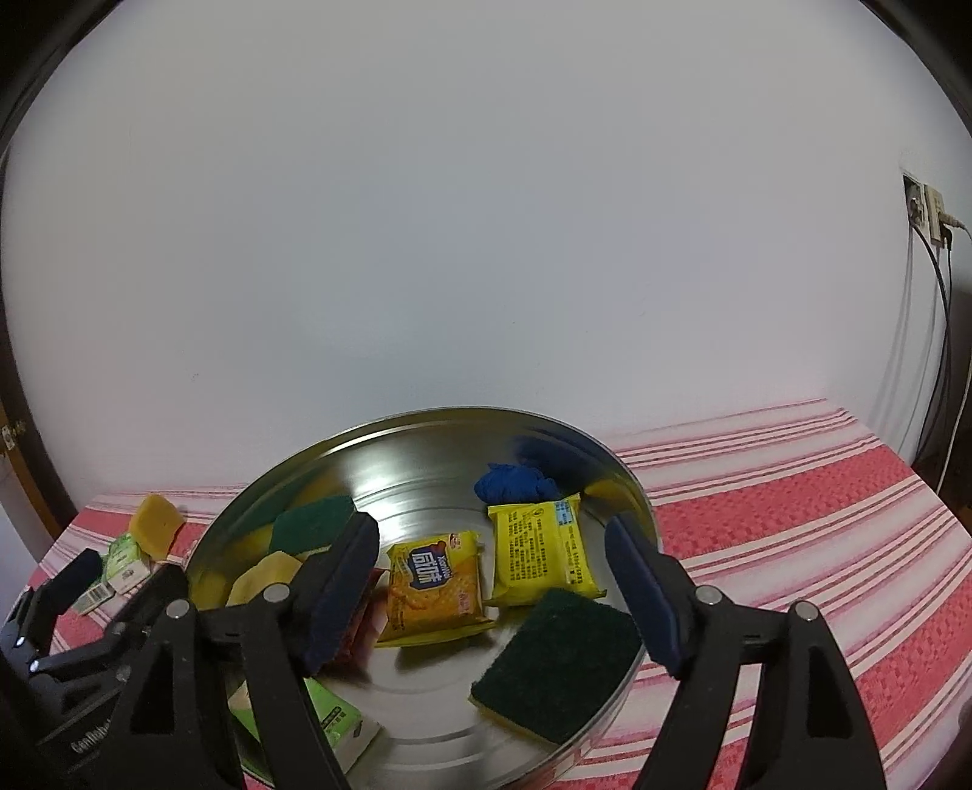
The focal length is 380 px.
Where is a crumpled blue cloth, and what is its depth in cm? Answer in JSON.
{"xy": [514, 484], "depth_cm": 25.5}
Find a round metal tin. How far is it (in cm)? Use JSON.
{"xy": [426, 450], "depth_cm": 28.2}
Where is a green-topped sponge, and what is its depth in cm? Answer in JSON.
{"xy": [313, 520], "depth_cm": 23.3}
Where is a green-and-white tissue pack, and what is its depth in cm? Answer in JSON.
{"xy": [338, 721], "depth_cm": 12.1}
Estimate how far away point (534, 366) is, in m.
0.304
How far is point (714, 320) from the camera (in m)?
0.283
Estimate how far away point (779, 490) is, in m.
0.226
